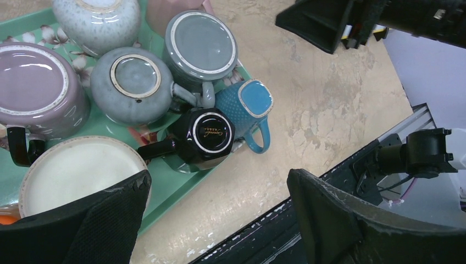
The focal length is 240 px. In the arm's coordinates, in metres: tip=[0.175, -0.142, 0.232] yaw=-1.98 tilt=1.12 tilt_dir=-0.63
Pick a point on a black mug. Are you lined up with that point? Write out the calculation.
Black mug: pixel (194, 148)
Spot straight below the gripper: (166, 184)
Offset right in the picture ≈ 0.009 m
Offset up in the picture ≈ 0.035 m
Picture right, in the arm's axes = (cos(yaw), sin(yaw)) = (cos(-1.98), sin(-1.98)) = (-0.398, -0.917)
Picture up, in the arm's axes = (-sin(yaw), cos(yaw)) = (0.917, -0.398)
Move = offset right * picture right + offset up * picture up = 0.009 * (-0.398, -0.917) + 0.035 * (0.917, -0.398) = (0.029, -0.022) m
Goal = tip + move = (0.175, -0.142) + (0.029, -0.022) = (0.204, -0.164) m
Distance to move = sqrt(0.029^2 + (-0.022)^2) = 0.036 m
Lined up (within 0.02 m)? 0.036 >= 0.02, so no
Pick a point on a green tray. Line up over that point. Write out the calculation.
Green tray: pixel (28, 28)
Spot straight below the gripper: (166, 184)
Offset right in the picture ≈ -0.190 m
Offset up in the picture ≈ 0.192 m
Picture right, in the arm's axes = (cos(yaw), sin(yaw)) = (cos(-1.98), sin(-1.98)) = (-0.398, -0.917)
Picture up, in the arm's axes = (-sin(yaw), cos(yaw)) = (0.917, -0.398)
Move = offset right * picture right + offset up * picture up = -0.190 * (-0.398, -0.917) + 0.192 * (0.917, -0.398) = (0.252, 0.098) m
Goal = tip + move = (0.175, -0.142) + (0.252, 0.098) = (0.427, -0.044) m
Distance to move = sqrt(0.252^2 + 0.098^2) = 0.270 m
Lined up to begin with (within 0.02 m)? 0.270 >= 0.02, so no
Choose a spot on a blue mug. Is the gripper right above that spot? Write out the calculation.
Blue mug: pixel (245, 99)
Spot straight below the gripper: (166, 184)
Offset right in the picture ≈ 0.073 m
Offset up in the picture ≈ 0.105 m
Picture right, in the arm's axes = (cos(yaw), sin(yaw)) = (cos(-1.98), sin(-1.98)) = (-0.398, -0.917)
Picture up, in the arm's axes = (-sin(yaw), cos(yaw)) = (0.917, -0.398)
Move = offset right * picture right + offset up * picture up = 0.073 * (-0.398, -0.917) + 0.105 * (0.917, -0.398) = (0.067, -0.109) m
Goal = tip + move = (0.175, -0.142) + (0.067, -0.109) = (0.242, -0.251) m
Distance to move = sqrt(0.067^2 + (-0.109)^2) = 0.128 m
Lined up (within 0.02 m)? 0.128 >= 0.02, so no
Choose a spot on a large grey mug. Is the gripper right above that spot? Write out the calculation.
Large grey mug: pixel (199, 57)
Spot straight below the gripper: (166, 184)
Offset right in the picture ≈ 0.016 m
Offset up in the picture ≈ 0.161 m
Picture right, in the arm's axes = (cos(yaw), sin(yaw)) = (cos(-1.98), sin(-1.98)) = (-0.398, -0.917)
Picture up, in the arm's axes = (-sin(yaw), cos(yaw)) = (0.917, -0.398)
Move = offset right * picture right + offset up * picture up = 0.016 * (-0.398, -0.917) + 0.161 * (0.917, -0.398) = (0.141, -0.079) m
Goal = tip + move = (0.175, -0.142) + (0.141, -0.079) = (0.316, -0.221) m
Distance to move = sqrt(0.141^2 + (-0.079)^2) = 0.162 m
Lined up (within 0.02 m)? 0.162 >= 0.02, so no
